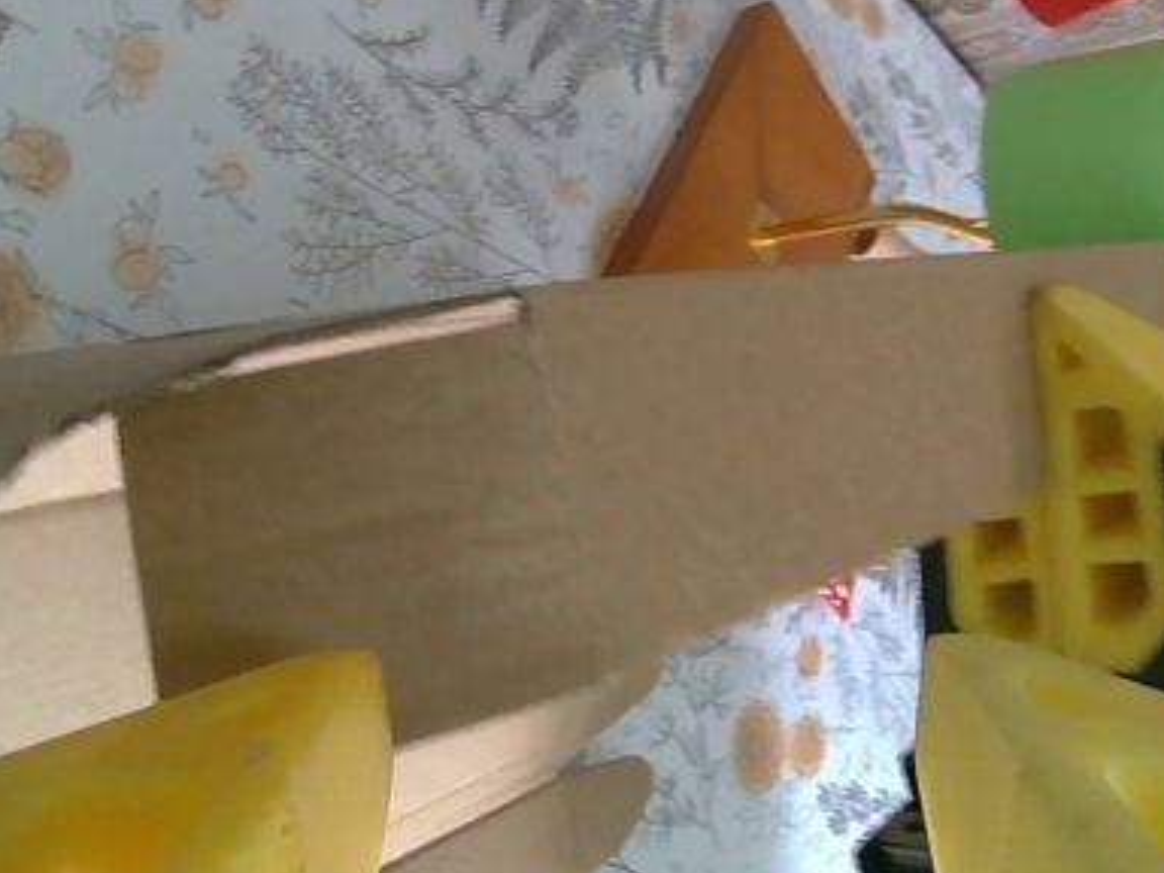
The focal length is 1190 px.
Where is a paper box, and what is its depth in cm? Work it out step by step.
Pixel: (519, 492)
Edge pixels: (383, 320), (474, 726)
Size in the image = sqrt((474 - 383)**2 + (726 - 320)**2) = 416 px
Actual size ~ 3.6 cm
Distance from the camera = focal length * actual size / size in the image = 1190 * 3.6 / 416 = 10.3 cm
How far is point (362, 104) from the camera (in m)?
0.390
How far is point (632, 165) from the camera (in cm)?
49.9
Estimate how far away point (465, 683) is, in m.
0.103
